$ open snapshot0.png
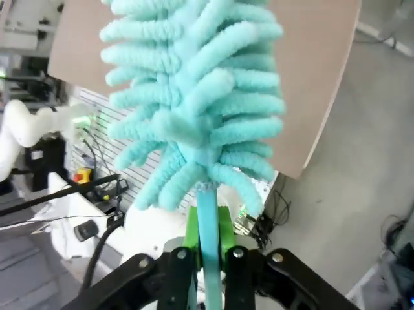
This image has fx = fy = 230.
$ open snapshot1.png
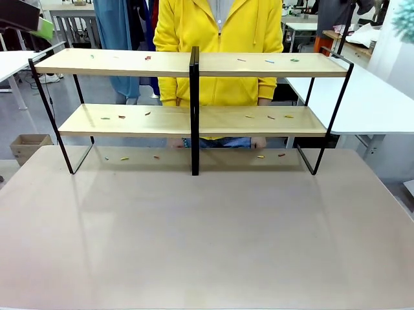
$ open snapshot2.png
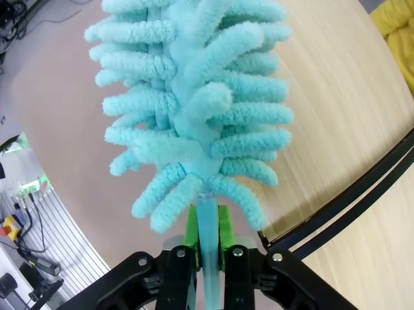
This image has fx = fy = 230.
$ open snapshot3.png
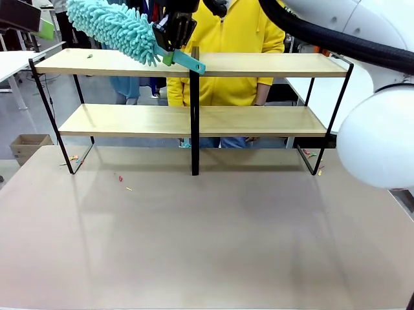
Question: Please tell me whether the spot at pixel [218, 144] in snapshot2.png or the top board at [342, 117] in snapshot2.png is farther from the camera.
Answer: The top board at [342, 117] in snapshot2.png

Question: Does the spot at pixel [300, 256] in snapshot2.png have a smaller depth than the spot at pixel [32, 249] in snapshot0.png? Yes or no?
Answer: Yes

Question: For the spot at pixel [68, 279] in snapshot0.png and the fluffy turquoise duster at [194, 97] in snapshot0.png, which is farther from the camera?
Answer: The spot at pixel [68, 279] in snapshot0.png

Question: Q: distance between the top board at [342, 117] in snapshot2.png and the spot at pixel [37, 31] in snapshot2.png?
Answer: 2151 mm

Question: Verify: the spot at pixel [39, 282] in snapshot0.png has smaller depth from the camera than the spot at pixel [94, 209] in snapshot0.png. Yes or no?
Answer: No

